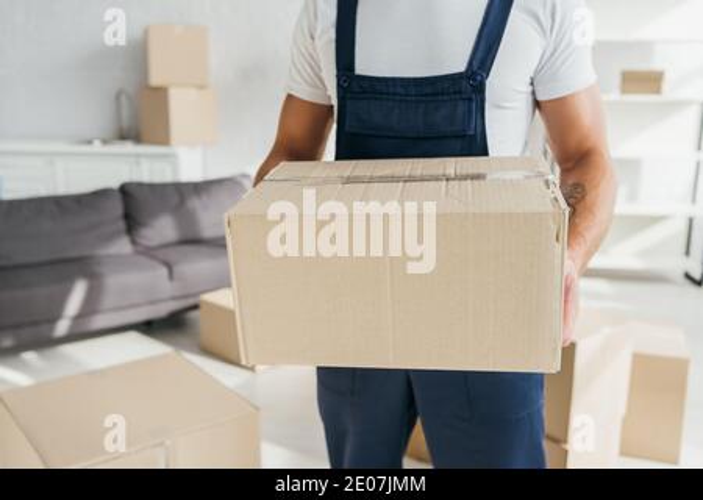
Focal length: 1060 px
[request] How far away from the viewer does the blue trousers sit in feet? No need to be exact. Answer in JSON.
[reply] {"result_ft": 7}
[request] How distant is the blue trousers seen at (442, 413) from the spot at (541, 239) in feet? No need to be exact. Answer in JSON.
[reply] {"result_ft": 2}
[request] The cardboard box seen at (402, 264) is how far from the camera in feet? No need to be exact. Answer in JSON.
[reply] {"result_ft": 5}
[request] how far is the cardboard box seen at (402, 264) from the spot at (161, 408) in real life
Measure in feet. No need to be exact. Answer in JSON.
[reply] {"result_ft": 4}
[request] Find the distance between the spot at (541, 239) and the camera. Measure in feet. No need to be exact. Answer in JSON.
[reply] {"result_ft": 5}
